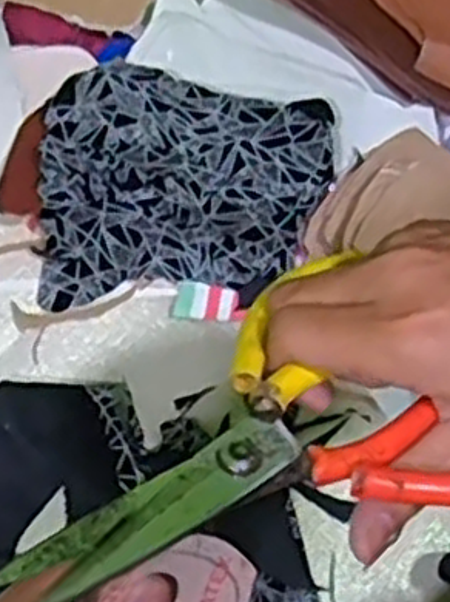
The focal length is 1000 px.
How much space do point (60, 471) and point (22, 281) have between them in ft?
0.402

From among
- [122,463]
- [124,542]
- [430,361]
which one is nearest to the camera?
[124,542]

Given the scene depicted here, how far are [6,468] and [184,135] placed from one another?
0.739ft

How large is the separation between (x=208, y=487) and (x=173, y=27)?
0.442 metres

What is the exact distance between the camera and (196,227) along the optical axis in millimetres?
621

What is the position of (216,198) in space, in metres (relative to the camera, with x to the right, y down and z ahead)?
(-0.005, -0.060, 0.606)

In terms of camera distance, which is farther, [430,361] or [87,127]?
[87,127]

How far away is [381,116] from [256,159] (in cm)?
8.8

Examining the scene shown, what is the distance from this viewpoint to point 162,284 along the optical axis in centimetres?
63.2

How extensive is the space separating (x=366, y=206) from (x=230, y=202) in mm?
80

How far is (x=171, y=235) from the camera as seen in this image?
2.049 ft

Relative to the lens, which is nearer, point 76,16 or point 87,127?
point 87,127

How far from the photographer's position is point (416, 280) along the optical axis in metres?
0.309

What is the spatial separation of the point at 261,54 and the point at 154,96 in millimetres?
78

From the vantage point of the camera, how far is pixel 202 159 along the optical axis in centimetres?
60.5

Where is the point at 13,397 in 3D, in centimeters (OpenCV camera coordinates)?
(-12.6, 5.7, 59.1)

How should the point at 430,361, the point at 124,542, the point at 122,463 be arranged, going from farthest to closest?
1. the point at 122,463
2. the point at 430,361
3. the point at 124,542

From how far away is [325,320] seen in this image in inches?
12.48

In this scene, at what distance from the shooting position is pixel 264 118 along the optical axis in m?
0.605

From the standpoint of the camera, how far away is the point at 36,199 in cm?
61.6

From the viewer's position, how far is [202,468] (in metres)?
0.294

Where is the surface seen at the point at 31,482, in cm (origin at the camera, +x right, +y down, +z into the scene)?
(-11.6, 10.8, 59.0)

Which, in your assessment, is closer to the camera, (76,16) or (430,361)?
(430,361)
